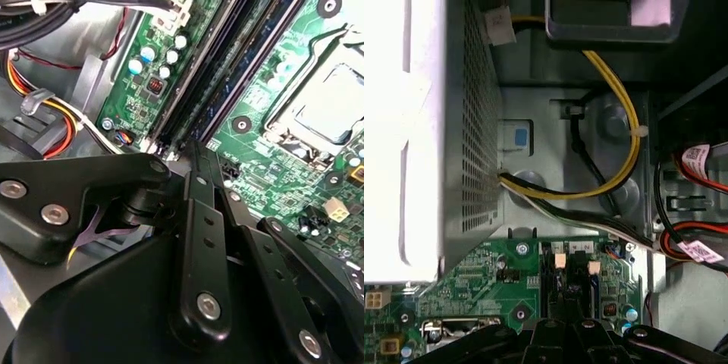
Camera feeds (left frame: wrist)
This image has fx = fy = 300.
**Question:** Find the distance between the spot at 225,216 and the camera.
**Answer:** 119 mm

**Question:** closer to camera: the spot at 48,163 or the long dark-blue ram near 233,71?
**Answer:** The spot at 48,163

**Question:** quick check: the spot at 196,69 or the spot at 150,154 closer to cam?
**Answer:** The spot at 150,154

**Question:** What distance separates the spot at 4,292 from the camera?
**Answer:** 70 mm

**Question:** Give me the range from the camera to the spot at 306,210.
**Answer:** 217 mm

